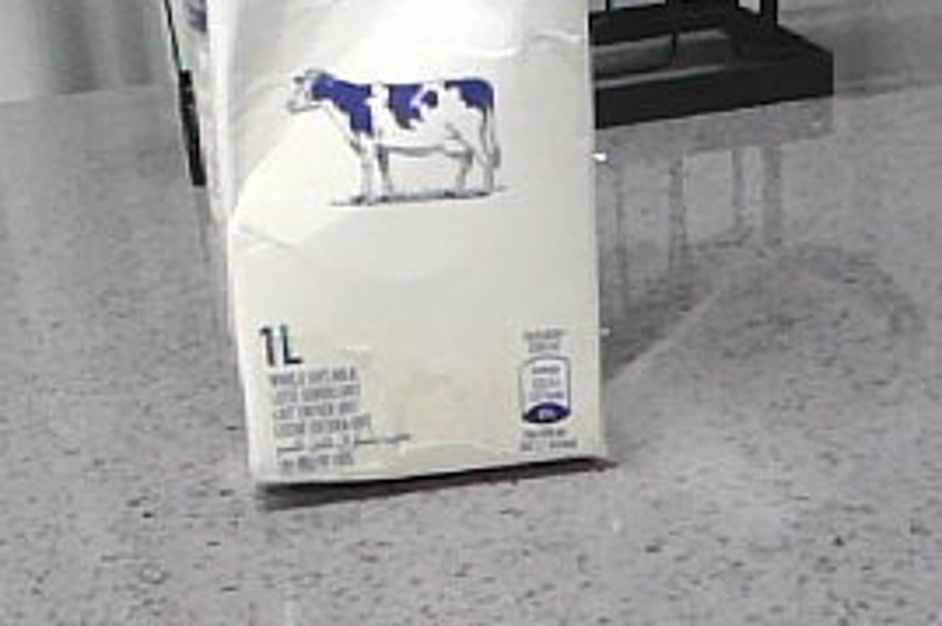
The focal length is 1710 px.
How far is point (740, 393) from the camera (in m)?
0.38
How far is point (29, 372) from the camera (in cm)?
45.0
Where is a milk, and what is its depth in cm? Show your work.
Pixel: (383, 68)
Edges: (206, 69), (591, 56)
Size in pixels = √((591 − 206)² + (69 − 56)²) = 385 px
True size ≈ 7.2 cm
Depth = focal length × true size / size in pixels = 1710 × 7.2 / 385 = 32.0 cm
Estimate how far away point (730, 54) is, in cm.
66.0
